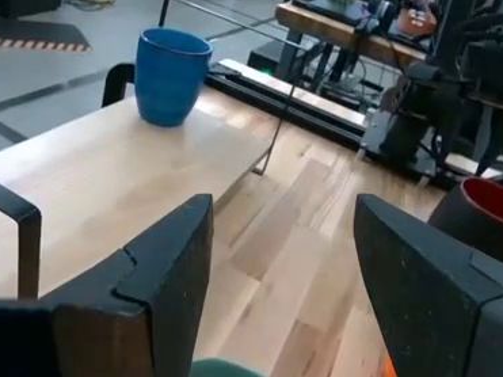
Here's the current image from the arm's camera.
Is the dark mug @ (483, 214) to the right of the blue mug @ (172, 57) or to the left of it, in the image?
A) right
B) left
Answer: A
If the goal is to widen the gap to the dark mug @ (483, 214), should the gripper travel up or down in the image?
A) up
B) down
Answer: A
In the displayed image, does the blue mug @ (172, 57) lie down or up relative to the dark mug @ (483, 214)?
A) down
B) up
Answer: B
